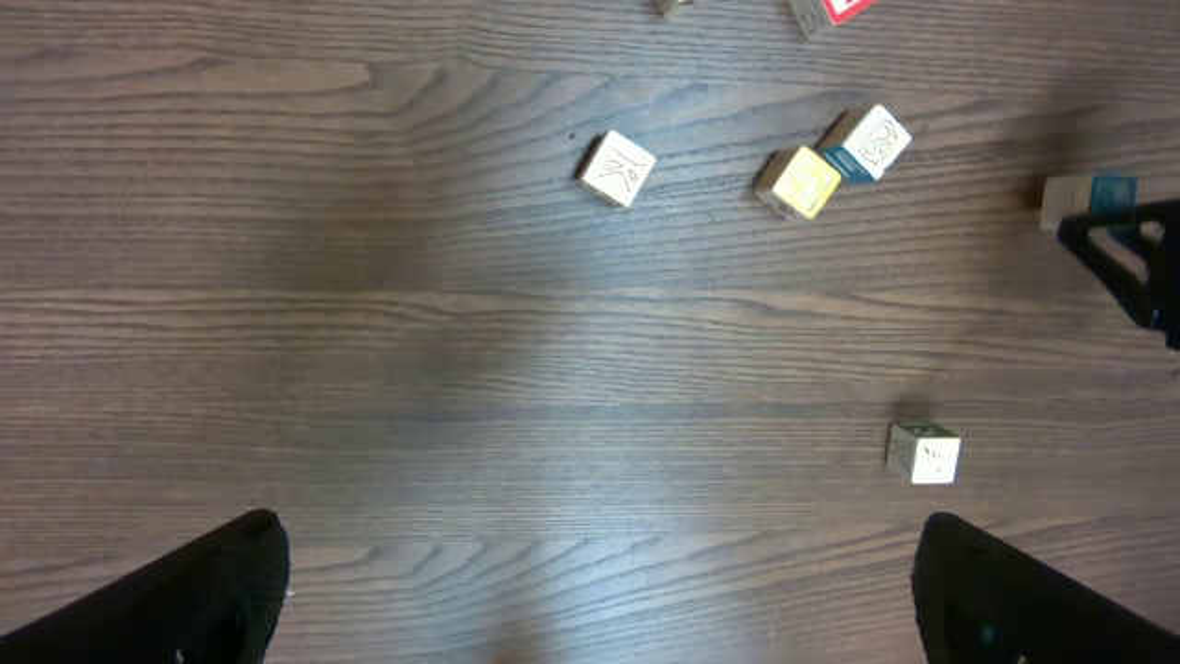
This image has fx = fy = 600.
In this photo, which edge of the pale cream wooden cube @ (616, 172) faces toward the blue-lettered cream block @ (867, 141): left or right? Right.
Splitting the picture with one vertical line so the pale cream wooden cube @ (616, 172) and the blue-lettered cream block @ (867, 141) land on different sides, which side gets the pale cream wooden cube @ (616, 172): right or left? Left.
